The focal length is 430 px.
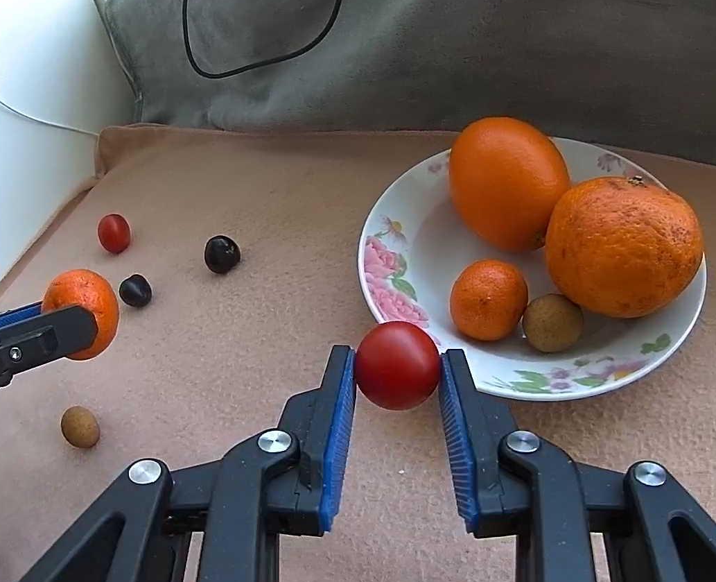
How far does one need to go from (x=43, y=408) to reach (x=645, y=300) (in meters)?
0.352

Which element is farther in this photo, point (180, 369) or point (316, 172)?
point (316, 172)

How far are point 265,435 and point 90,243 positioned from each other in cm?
36.6

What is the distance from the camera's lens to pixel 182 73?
0.378 metres

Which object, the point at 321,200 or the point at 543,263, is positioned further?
the point at 321,200

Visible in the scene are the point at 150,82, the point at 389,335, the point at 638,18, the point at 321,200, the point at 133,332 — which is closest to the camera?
the point at 389,335

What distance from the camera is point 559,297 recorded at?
17.1 centimetres

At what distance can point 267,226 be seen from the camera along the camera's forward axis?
296 mm

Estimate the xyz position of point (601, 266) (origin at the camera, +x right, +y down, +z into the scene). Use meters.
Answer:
(0.089, -0.008, 0.138)

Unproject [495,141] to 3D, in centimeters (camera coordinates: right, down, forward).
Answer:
(6.7, -7.3, 19.3)

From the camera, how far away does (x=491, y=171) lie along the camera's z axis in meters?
0.193

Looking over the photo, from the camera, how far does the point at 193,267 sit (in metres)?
0.291

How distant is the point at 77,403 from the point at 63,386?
26mm

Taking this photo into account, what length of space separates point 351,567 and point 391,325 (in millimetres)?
103

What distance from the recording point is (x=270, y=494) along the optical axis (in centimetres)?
7.2

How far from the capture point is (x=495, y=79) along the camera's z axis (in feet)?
0.776

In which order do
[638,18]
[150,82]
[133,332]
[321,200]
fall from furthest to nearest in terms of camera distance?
1. [150,82]
2. [321,200]
3. [133,332]
4. [638,18]

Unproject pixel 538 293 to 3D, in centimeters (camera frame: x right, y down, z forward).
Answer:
(9.0, 0.2, 20.0)

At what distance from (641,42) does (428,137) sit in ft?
0.552

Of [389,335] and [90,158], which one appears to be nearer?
[389,335]

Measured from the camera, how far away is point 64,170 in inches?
15.65

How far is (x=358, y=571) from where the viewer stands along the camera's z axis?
142mm

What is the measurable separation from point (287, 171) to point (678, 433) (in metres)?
0.318
